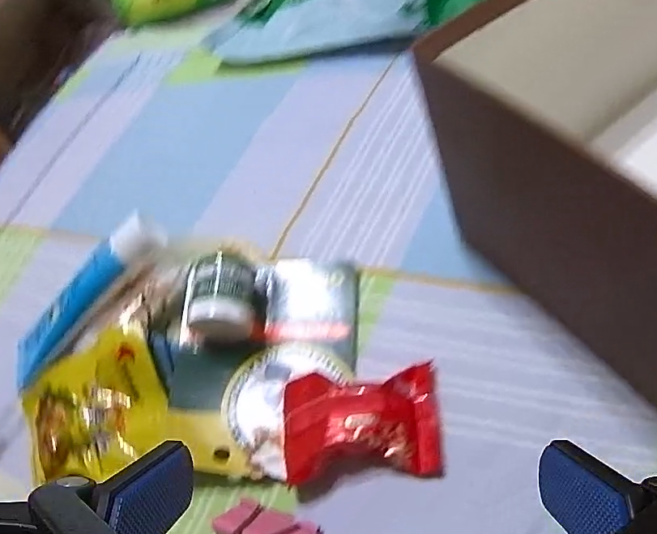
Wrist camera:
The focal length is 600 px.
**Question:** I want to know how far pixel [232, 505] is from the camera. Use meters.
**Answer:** About 0.262 m from the camera.

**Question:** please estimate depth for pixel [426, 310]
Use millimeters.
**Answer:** It's roughly 290 mm from the lens.

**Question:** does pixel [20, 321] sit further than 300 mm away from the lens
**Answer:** yes

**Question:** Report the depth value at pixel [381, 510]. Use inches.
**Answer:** 9.4 in.

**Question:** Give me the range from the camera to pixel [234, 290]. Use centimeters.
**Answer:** Roughly 28.3 cm.

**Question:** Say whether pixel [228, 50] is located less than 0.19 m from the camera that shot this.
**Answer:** no

